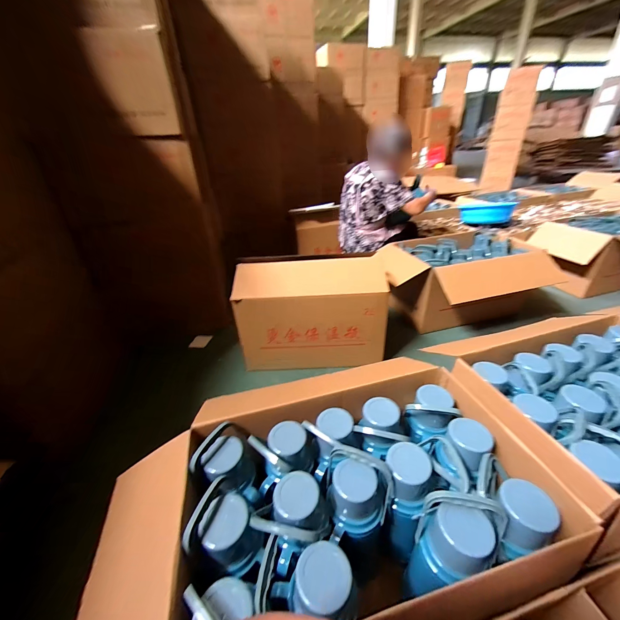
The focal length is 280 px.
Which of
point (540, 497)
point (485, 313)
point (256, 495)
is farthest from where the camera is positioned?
point (485, 313)

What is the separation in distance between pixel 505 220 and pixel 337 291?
4.686ft

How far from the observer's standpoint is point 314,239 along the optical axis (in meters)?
2.142

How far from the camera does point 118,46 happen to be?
1118 millimetres

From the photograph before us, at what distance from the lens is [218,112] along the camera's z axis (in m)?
1.898

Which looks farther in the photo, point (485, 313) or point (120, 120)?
point (485, 313)

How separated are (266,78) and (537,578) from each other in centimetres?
269.0

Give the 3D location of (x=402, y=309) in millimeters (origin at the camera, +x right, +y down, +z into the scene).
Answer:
(533, -1, 1648)

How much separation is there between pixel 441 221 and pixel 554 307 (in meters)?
0.967

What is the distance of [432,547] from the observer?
542 mm

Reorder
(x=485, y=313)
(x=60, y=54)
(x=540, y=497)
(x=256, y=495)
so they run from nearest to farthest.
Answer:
(x=540, y=497) < (x=256, y=495) < (x=60, y=54) < (x=485, y=313)

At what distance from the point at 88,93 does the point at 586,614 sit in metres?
1.998

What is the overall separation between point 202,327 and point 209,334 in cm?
5.6

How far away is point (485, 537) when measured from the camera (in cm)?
49.2

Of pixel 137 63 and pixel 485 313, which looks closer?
pixel 137 63

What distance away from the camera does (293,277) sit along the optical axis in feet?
4.553

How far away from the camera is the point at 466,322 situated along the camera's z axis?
1.543 m

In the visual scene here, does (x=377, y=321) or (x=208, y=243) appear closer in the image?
(x=377, y=321)

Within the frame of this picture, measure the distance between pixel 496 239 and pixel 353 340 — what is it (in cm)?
108.6

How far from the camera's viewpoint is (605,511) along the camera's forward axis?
1.637 feet

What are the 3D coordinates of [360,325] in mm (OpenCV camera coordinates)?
(236, 73, 1330)

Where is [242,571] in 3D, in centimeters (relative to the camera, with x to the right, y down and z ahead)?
(-12.5, 48.8, 53.2)

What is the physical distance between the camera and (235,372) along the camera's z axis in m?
1.559
